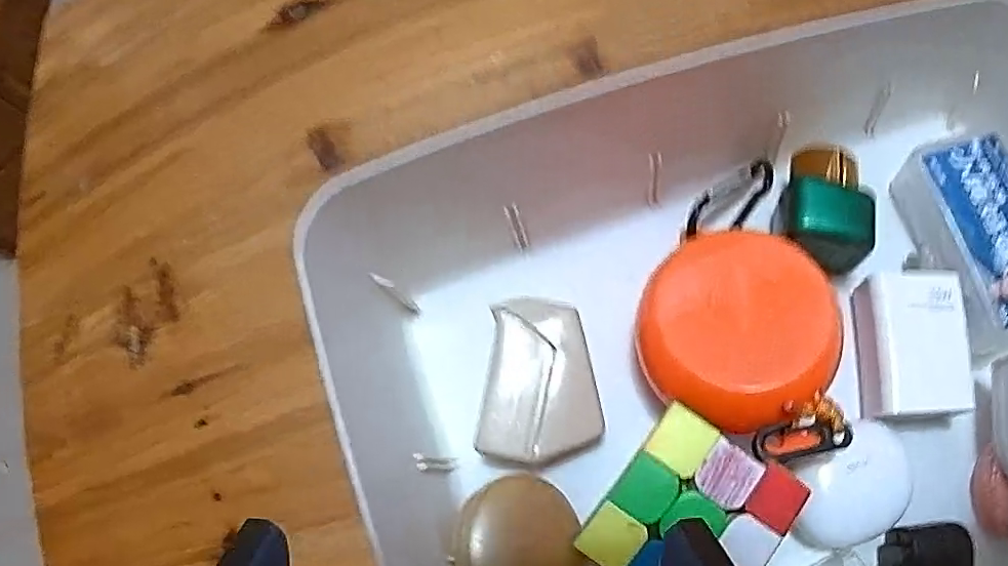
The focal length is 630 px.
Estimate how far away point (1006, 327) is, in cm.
17.8
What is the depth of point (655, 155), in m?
0.22
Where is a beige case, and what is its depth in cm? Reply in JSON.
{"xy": [536, 383], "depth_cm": 22.2}
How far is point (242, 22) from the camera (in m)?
0.33
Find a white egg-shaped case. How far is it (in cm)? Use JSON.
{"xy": [852, 496], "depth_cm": 19.6}
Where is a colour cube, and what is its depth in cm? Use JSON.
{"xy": [683, 491], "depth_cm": 17.7}
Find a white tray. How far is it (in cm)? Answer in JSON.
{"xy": [365, 337], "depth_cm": 21.1}
